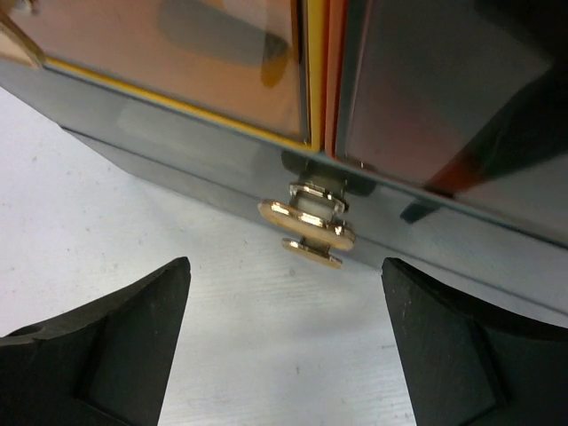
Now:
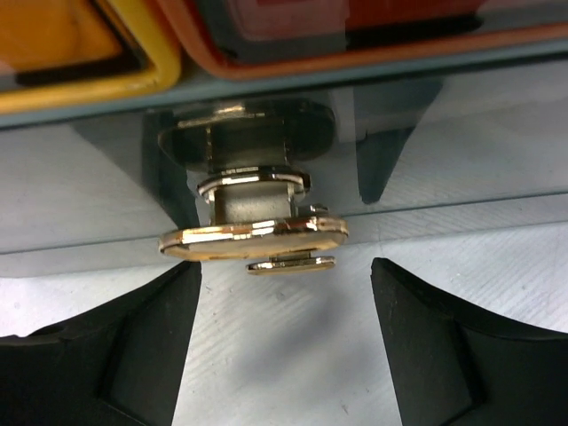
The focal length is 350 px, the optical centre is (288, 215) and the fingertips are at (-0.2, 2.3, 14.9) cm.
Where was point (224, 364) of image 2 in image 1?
[232, 298]
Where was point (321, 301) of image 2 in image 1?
[319, 289]
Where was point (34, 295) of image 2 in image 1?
[128, 188]
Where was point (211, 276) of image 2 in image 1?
[253, 235]
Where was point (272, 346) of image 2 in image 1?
[270, 302]
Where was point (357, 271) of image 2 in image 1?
[354, 282]
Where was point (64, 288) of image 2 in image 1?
[148, 193]
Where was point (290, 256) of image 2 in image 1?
[316, 244]
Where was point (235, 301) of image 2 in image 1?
[260, 260]
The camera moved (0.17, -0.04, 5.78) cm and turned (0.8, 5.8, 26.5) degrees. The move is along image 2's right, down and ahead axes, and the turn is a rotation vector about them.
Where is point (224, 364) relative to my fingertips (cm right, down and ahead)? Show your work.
Match in image 1: (232, 298)
Lens distortion: small
Without the rotation = (232, 298) rotated by (-0.8, -5.8, -26.5) degrees = (241, 329)
Disparity in y = 329 - 364 = -35 px
Pixels from centre = 329 - 215 = 114 px
Depth = (focal length * move down - pixels from centre * move ahead) / disparity = (350 * (-0.04) - 114 * 5.78) / (-35) = (-14 - 658.92) / (-35) = -672.92 / (-35) = 19.2 cm
Right of the camera = (x - centre x) * depth / focal length = (224 - 288) * 19.2 / 350 = -3.5 cm
Down from the camera = (y - centre y) * depth / focal length = (364 - 215) * 19.2 / 350 = 8.2 cm
From the fingertips = (right, down, depth) - fingertips = (-3.5, 8.2, 19.2) - (-0.2, 2.3, 14.9) = (-3.3, 5.9, 4.3) cm
Between the fingers? no
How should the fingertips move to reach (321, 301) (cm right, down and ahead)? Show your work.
Match in image 1: (319, 289)
Lens distortion: small
Without the rotation = (319, 289) rotated by (-0.8, -5.8, -26.5) degrees = (315, 280)
Disparity in y = 280 - 301 = -21 px
Pixels from centre = 280 - 215 = 65 px
Depth = (focal length * move down - pixels from centre * move ahead) / disparity = (350 * (-0.04) - 65 * 5.78) / (-21) = (-14 - 375.7) / (-21) = -389.7 / (-21) = 18.6 cm
Right of the camera = (x - centre x) * depth / focal length = (321 - 288) * 18.6 / 350 = 1.8 cm
Down from the camera = (y - centre y) * depth / focal length = (301 - 215) * 18.6 / 350 = 4.6 cm
From the fingertips = (right, down, depth) - fingertips = (1.8, 4.6, 18.6) - (-0.2, 2.3, 14.9) = (2.0, 2.3, 3.7) cm
Between the fingers? no
